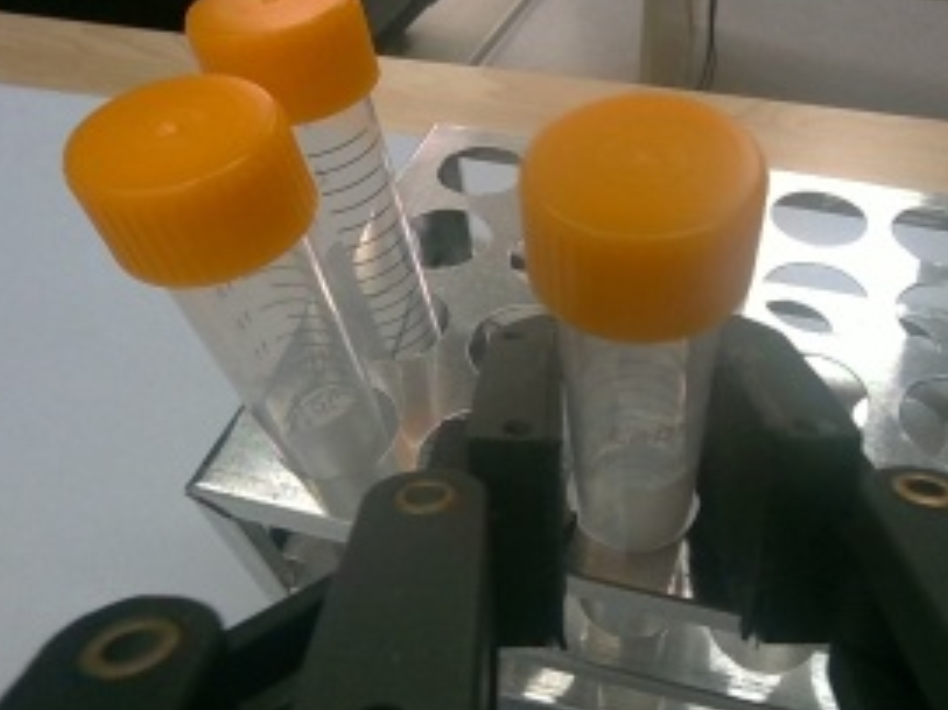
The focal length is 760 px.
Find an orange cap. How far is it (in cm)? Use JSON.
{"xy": [183, 162], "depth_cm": 6.8}
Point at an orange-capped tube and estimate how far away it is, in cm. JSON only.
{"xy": [641, 169], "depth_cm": 5.5}
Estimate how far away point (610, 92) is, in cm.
37.1
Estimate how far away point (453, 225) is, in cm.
15.2
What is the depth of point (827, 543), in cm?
7.7
